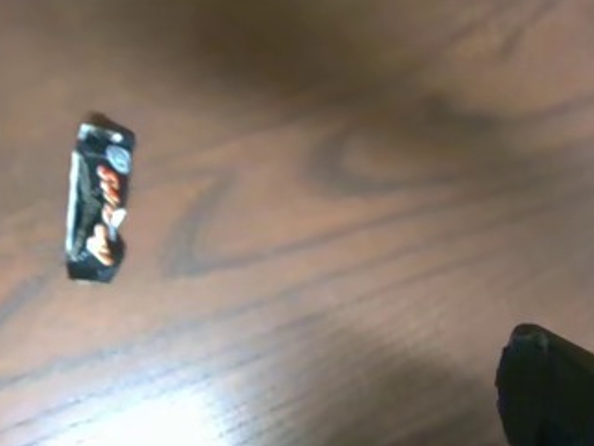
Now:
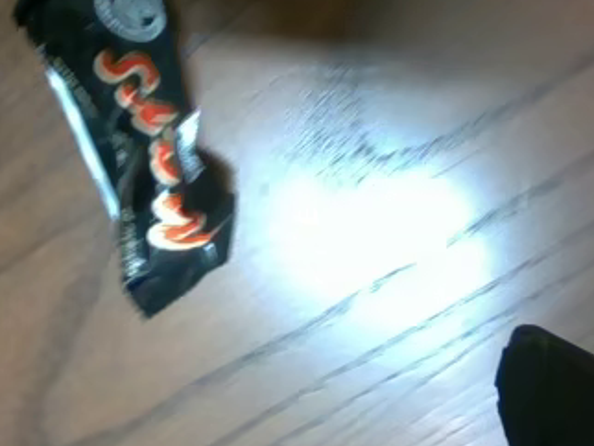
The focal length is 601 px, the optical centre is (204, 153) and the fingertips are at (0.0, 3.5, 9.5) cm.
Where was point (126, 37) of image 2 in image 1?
[113, 166]
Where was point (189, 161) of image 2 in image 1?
[112, 232]
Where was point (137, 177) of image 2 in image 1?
[93, 216]
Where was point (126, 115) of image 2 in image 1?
[101, 190]
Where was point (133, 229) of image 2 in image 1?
[81, 239]
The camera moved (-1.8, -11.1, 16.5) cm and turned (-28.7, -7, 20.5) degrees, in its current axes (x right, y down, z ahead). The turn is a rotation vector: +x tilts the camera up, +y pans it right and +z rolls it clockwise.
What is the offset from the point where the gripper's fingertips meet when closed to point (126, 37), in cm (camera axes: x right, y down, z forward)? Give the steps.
In image 1: (113, 166)
Lens distortion: small
Without the rotation = (113, 166) rotated by (28.7, 7, -20.5) degrees = (134, -128)
Disparity in y = -128 − 37 = -165 px
Pixels from centre = -128 − 153 = -281 px
Depth = (focal length × move down − pixels from centre × move ahead) / disparity = (601 × (-11.1) − (-281) × 16.5) / (-165) = (-6671.1 − (-4636.5)) / (-165) = -2034.6 / (-165) = 12.3 cm
Right of the camera = (x − centre x) × depth / focal length = (126 − 204) × 12.3 / 601 = -1.6 cm
Down from the camera = (y − centre y) × depth / focal length = (37 − 153) × 12.3 / 601 = -2.4 cm
From the fingertips = (right, down, depth) − fingertips = (-1.6, -2.4, 12.3) − (0.0, 3.5, 9.5) = (-1.6, -5.9, 2.8) cm
Between the fingers? no
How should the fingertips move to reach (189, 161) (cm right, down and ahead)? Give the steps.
In image 1: (112, 232)
Lens distortion: small
Without the rotation = (112, 232) rotated by (28.7, 7, -20.5) degrees = (162, -57)
Disparity in y = -57 − 161 = -218 px
Pixels from centre = -57 − 153 = -210 px
Depth = (focal length × move down − pixels from centre × move ahead) / disparity = (601 × (-11.1) − (-210) × 16.5) / (-218) = (-6671.1 − (-3465)) / (-218) = -3206.1 / (-218) = 14.7 cm
Right of the camera = (x − centre x) × depth / focal length = (189 − 204) × 14.7 / 601 = -0.4 cm
Down from the camera = (y − centre y) × depth / focal length = (161 − 153) × 14.7 / 601 = 0.2 cm
From the fingertips = (right, down, depth) − fingertips = (-0.4, 0.2, 14.7) − (0.0, 3.5, 9.5) = (-0.4, -3.3, 5.2) cm
Between the fingers? no
